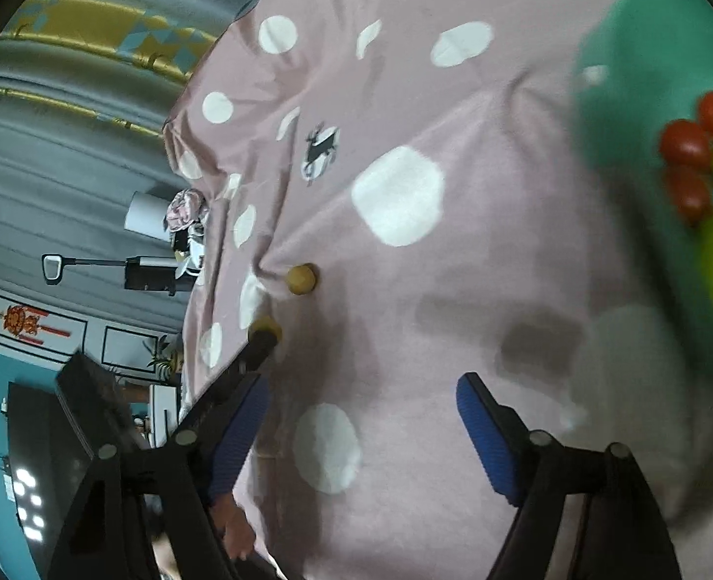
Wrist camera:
[request] How far is the surface at (318, 380) away from the surface at (173, 264)?
[reply] 1.348 m
[request] The surface at (481, 122): more than 0.22 m from the lens or not?
[reply] no
[request] Measure the straight-line distance from the surface at (346, 463) to the surface at (520, 219).
[reply] 0.189 m
[request] What's the 3D distance the surface at (136, 356) to the surface at (376, 375)?
[reply] 2.454 m
[request] distance from camera to the surface at (376, 375)?
[reply] 0.190 m
[request] How far back from the surface at (318, 380) is the surface at (136, 356) along the optical axis?
[reply] 1.625 m
